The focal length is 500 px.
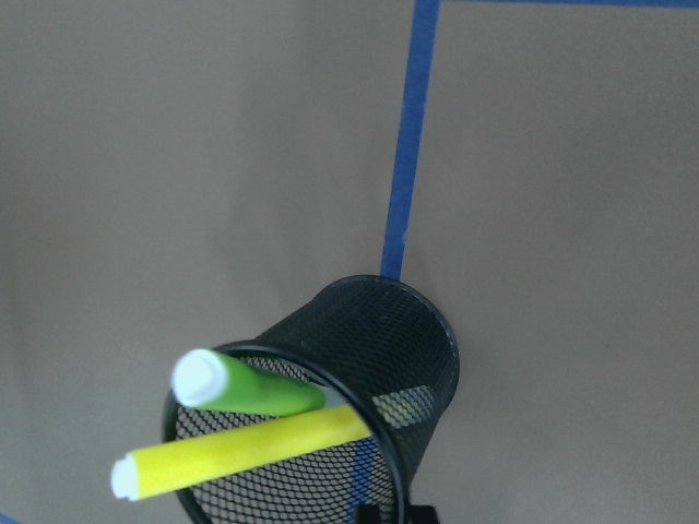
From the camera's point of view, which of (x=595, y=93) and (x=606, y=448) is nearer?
(x=595, y=93)

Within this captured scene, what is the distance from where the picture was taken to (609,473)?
219mm

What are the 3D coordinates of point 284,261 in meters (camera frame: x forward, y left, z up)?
(0.255, 0.033, -0.001)

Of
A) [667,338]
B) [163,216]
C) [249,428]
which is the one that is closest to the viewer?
[249,428]

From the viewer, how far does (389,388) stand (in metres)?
0.174

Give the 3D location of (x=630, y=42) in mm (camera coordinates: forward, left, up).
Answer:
(181, -101, 79)

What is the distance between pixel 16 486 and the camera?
0.392 metres

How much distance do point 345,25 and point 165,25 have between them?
3.78 inches

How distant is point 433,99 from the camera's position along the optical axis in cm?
21.0

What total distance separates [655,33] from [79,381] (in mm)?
366

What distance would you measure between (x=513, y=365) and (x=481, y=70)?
0.414 ft

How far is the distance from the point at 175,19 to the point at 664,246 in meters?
0.240

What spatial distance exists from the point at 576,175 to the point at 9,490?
46.5 centimetres

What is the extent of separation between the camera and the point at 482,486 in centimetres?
24.4

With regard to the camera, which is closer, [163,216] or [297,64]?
[297,64]

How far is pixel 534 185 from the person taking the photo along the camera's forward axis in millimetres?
203

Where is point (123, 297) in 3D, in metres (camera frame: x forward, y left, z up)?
(0.301, 0.135, -0.022)

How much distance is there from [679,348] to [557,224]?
0.068 m

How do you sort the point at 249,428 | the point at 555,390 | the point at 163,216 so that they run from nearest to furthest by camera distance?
the point at 249,428, the point at 555,390, the point at 163,216

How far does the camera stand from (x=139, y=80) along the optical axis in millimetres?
261

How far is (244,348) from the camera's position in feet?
0.541

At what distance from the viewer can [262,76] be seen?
0.236m

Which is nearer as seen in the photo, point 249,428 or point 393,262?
point 249,428
